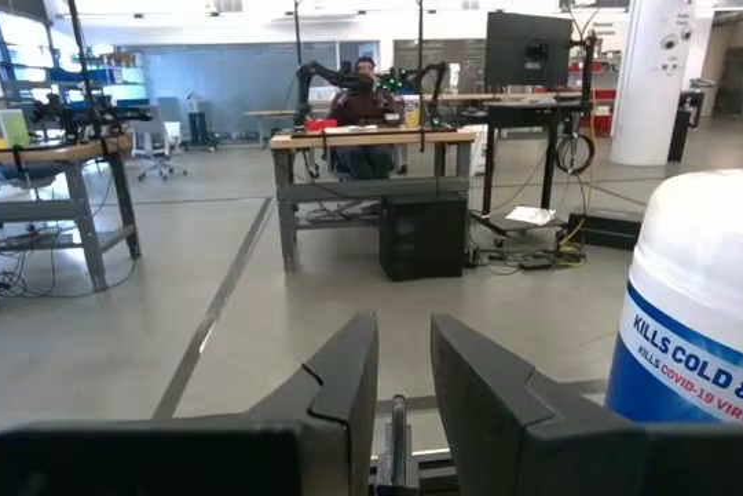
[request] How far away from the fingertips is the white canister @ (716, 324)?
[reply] about 88 mm
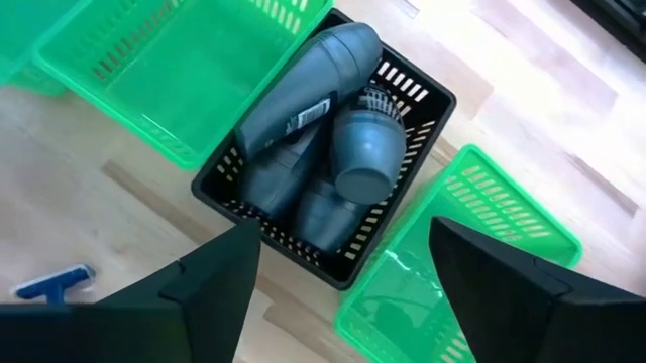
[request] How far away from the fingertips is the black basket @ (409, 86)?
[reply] about 164 mm
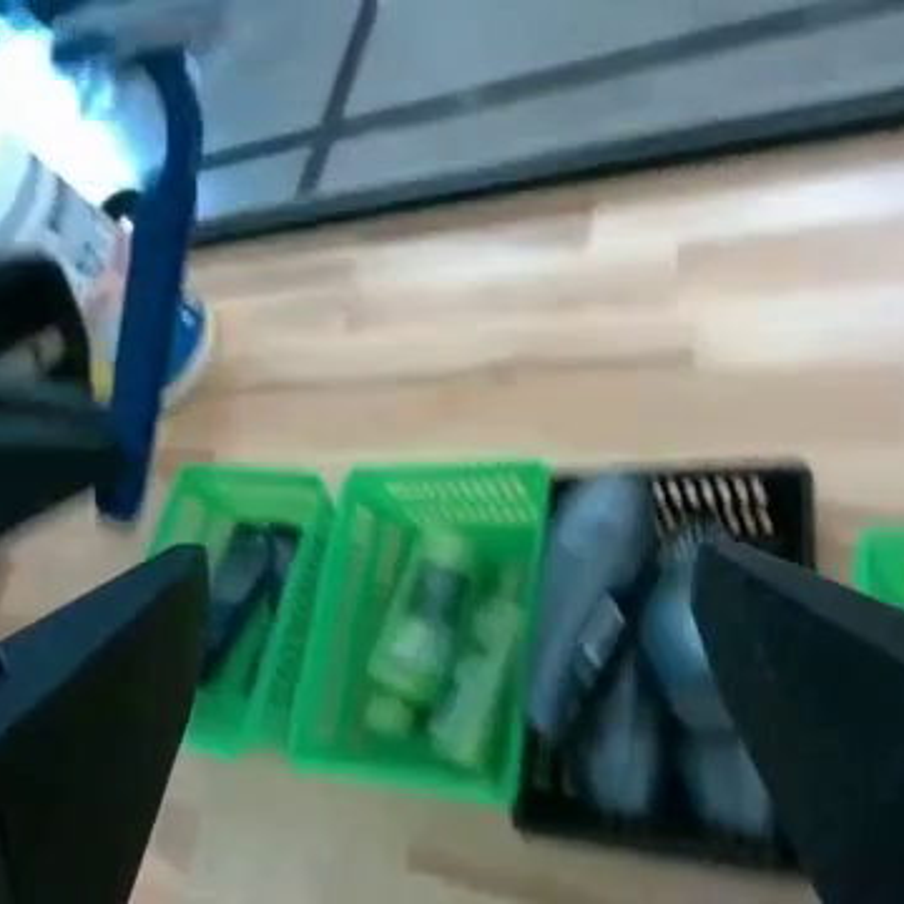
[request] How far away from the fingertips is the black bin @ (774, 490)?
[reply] about 272 mm
